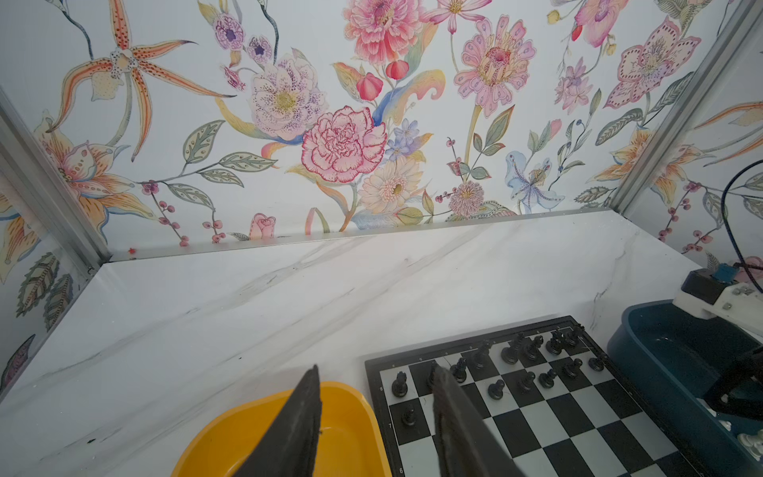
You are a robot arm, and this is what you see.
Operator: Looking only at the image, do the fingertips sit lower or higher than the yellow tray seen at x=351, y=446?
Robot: higher
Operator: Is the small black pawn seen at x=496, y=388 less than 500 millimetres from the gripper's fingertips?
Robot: yes
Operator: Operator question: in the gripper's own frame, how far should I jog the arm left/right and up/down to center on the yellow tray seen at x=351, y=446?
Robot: 26 millimetres left; 218 millimetres down
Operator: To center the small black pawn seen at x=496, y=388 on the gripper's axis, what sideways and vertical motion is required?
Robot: 136 millimetres right; 193 millimetres down
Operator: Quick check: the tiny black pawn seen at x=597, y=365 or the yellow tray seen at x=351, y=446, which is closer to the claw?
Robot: the yellow tray
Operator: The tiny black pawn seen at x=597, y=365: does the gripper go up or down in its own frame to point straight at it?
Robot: down
